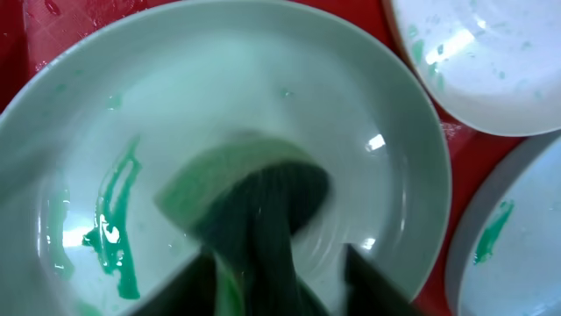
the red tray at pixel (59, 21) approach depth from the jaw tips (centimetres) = 3
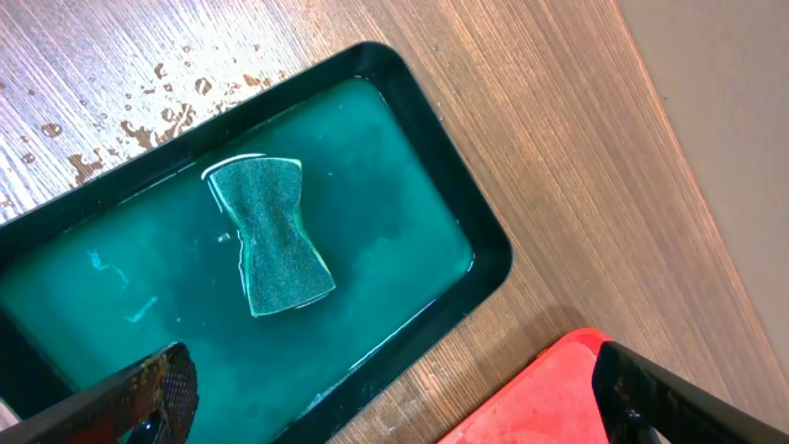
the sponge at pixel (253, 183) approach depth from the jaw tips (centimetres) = 15
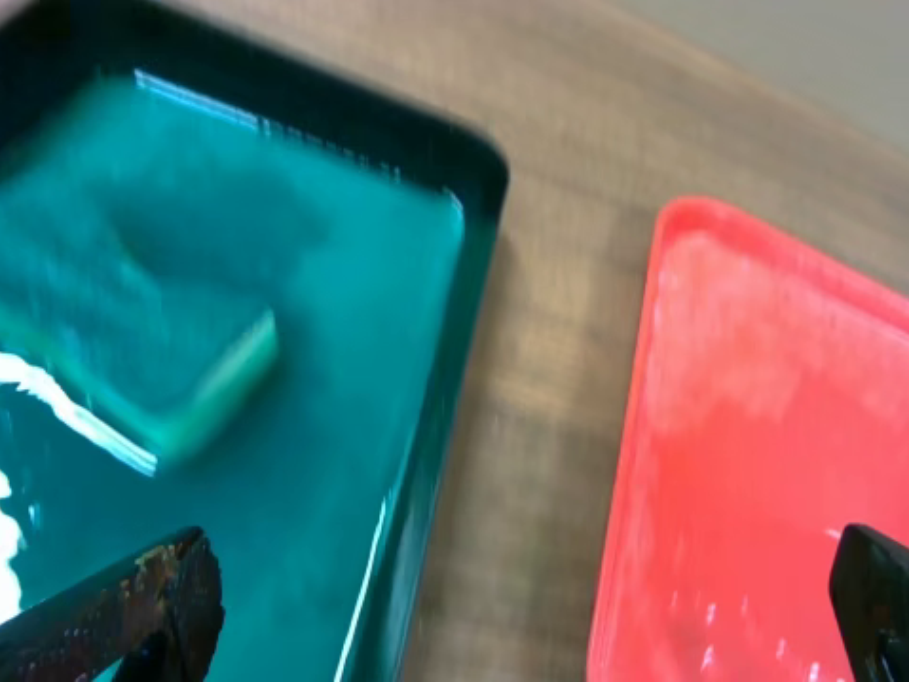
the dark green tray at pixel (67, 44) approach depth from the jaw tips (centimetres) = 20
